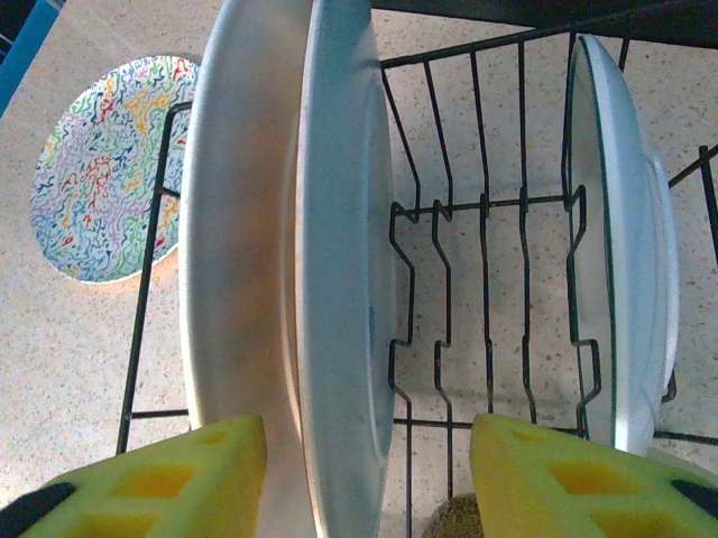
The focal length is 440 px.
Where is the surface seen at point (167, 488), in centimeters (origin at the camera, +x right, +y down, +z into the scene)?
(-3.2, 3.6, 7.2)

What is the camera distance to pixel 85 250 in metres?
0.443

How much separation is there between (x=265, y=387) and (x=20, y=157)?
23.05 inches

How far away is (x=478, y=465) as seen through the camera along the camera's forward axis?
8.8 cm

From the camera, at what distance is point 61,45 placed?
55.5 centimetres

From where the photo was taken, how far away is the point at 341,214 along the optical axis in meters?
0.101

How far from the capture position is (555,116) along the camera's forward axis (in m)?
0.331

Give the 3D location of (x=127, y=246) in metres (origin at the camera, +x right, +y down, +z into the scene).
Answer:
(-0.228, -0.027, 0.426)

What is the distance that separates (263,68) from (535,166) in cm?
26.4

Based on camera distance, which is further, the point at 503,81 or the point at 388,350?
the point at 503,81

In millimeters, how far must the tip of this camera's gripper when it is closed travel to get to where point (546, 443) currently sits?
36

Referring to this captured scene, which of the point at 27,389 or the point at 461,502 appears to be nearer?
the point at 461,502

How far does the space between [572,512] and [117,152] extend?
0.522m

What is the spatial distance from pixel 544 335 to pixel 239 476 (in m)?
0.263

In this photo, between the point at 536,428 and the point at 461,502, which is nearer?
the point at 536,428

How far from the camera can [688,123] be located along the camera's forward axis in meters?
0.300

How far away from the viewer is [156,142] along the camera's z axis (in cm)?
44.8

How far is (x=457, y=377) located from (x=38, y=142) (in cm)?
55.1

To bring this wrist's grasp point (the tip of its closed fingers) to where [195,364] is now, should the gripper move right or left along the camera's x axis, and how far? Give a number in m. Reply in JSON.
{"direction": "left", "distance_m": 0.036}

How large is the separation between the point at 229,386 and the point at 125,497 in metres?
0.039

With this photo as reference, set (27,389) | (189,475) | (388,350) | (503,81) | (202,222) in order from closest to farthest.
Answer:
(189,475)
(202,222)
(388,350)
(503,81)
(27,389)

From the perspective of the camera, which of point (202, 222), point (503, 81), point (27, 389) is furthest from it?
point (27, 389)

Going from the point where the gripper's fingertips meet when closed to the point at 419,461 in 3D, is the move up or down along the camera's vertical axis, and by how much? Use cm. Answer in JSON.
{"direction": "down", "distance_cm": 9.4}

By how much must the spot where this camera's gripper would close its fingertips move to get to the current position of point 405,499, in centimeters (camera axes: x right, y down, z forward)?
(2.9, 11.9, 20.3)

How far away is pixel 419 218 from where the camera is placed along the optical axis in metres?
0.337

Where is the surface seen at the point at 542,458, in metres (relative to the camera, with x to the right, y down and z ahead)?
(0.029, 0.030, 0.070)

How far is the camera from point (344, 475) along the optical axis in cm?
10.8
